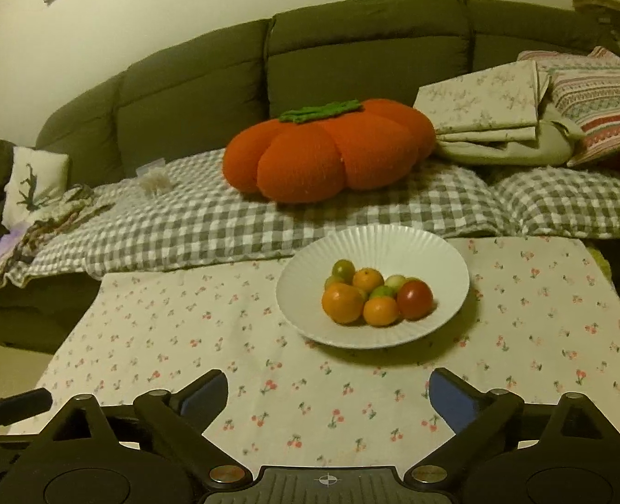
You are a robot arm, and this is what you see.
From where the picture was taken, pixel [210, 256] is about 0.53 m away.
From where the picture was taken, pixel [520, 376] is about 0.26 m away.
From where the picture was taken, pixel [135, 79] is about 1.03 m away.
